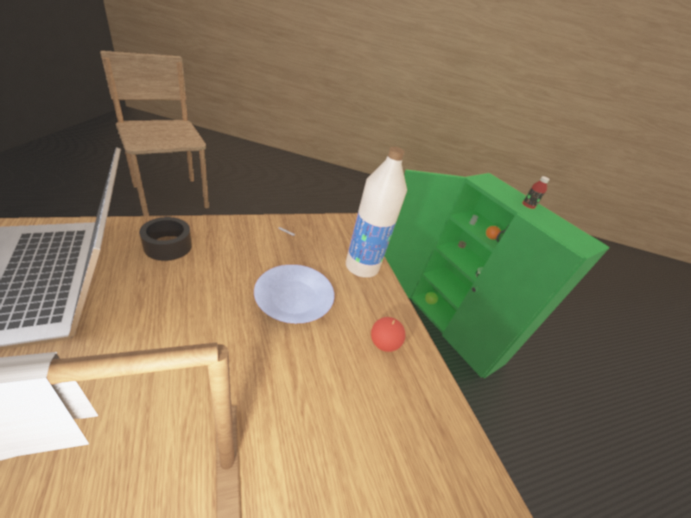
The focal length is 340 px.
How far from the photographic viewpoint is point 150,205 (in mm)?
2305

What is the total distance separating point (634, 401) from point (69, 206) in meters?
3.489

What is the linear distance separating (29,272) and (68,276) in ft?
0.222

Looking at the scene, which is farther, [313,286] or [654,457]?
[654,457]

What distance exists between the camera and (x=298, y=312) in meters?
0.712

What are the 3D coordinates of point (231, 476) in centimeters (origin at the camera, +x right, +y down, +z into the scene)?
(-15.6, 29.8, 46.7)

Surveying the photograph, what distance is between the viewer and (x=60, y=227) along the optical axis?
75.5cm

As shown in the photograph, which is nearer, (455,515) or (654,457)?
(455,515)

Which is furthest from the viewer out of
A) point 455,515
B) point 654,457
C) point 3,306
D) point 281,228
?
point 654,457

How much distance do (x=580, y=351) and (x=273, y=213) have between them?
7.179ft

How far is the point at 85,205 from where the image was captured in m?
2.181

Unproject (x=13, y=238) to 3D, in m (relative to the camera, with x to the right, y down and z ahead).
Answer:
(-0.689, -0.042, 0.706)

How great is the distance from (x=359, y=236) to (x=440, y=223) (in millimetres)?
1071

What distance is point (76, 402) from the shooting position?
323mm

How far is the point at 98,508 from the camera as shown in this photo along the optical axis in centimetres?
42.4

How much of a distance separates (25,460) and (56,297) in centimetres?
28.4

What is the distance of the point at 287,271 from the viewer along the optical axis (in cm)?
78.4

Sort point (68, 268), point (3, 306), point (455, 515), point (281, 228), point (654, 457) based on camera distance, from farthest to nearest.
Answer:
point (654, 457) > point (281, 228) > point (68, 268) > point (3, 306) > point (455, 515)

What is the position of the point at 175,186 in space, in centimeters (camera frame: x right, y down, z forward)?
(-126.4, -54.4, 253.6)

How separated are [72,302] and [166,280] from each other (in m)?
0.157

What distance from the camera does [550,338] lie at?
207.6cm

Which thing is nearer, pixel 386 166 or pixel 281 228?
pixel 386 166

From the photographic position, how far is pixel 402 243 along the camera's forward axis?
1798 millimetres
